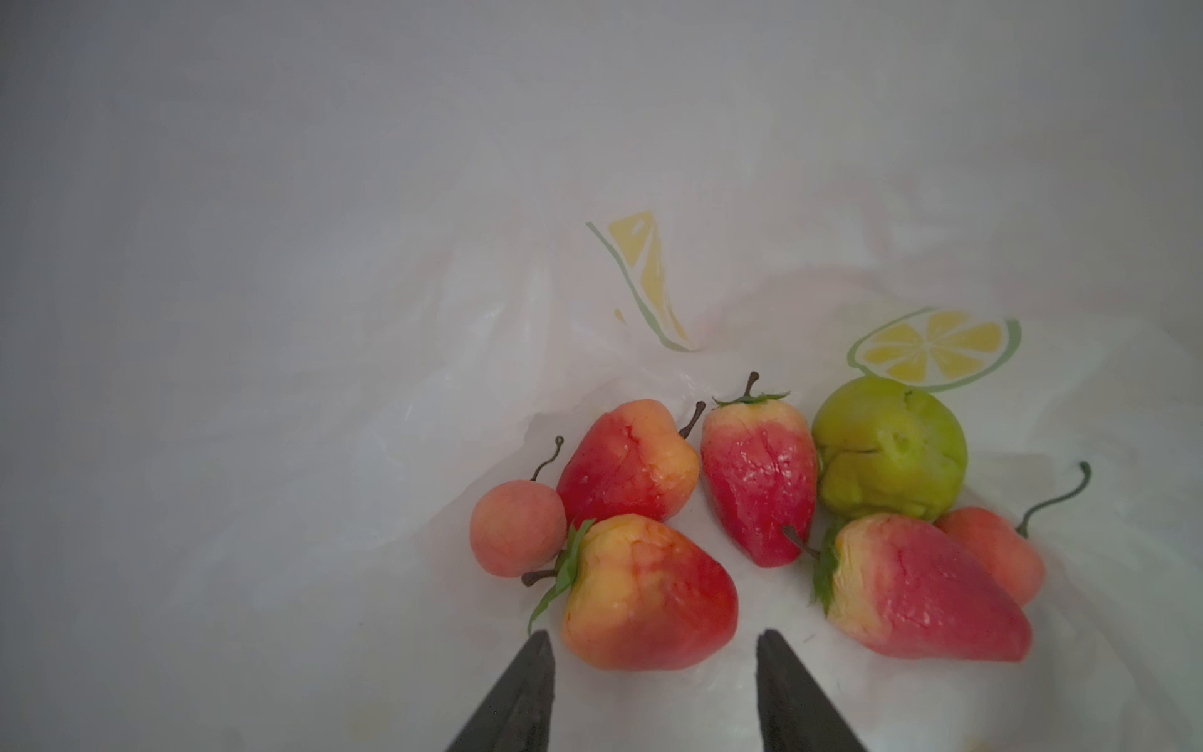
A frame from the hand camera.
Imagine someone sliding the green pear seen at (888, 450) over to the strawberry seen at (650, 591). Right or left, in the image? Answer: Left.
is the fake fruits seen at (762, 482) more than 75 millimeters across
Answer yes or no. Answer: No.
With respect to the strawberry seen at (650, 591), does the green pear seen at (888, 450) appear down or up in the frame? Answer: Up.
